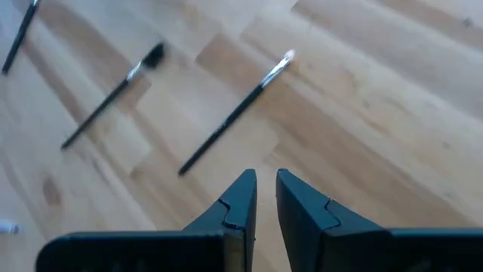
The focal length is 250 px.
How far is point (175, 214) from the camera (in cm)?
20.6
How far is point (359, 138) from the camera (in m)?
0.181
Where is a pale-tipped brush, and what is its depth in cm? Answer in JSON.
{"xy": [235, 113], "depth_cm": 21.3}
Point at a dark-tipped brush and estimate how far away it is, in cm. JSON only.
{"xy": [114, 94], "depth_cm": 25.4}
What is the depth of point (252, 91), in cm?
21.3
